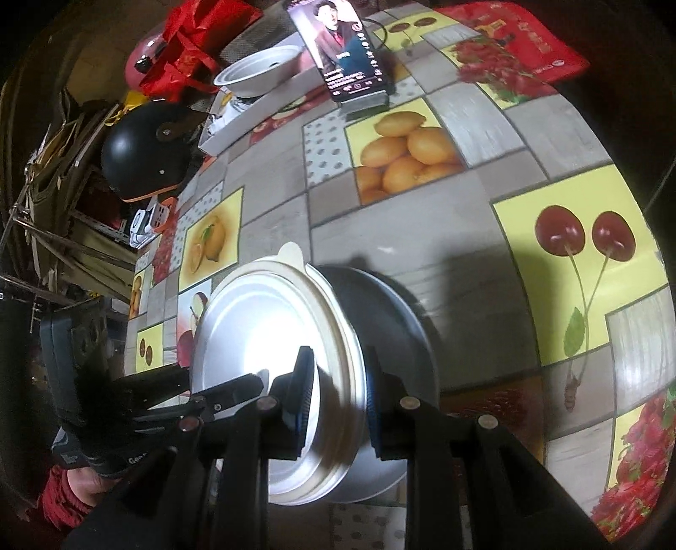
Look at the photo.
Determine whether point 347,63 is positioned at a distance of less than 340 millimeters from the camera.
yes
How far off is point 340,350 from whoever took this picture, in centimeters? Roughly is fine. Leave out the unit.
11
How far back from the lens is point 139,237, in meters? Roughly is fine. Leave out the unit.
0.50
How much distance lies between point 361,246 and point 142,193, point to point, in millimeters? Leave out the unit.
522
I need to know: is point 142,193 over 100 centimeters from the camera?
no
